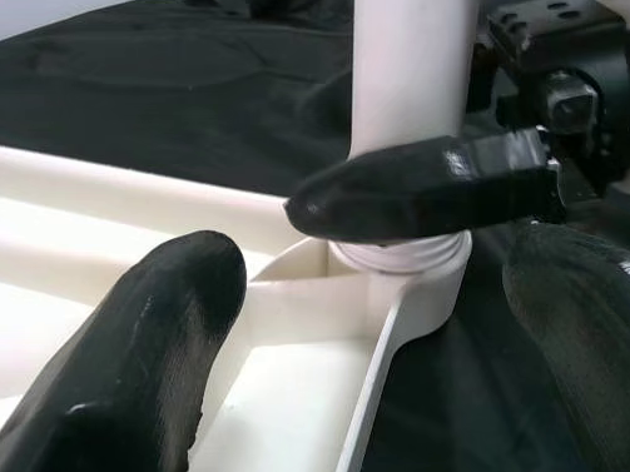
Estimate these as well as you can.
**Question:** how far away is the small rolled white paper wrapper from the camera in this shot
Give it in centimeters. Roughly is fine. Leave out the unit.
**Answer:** Small rolled white paper wrapper not visible

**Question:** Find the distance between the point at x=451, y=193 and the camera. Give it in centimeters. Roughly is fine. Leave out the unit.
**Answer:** 13

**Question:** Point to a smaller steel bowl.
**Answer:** Not in view

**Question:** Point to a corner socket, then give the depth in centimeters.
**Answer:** x=395, y=261, 18 cm

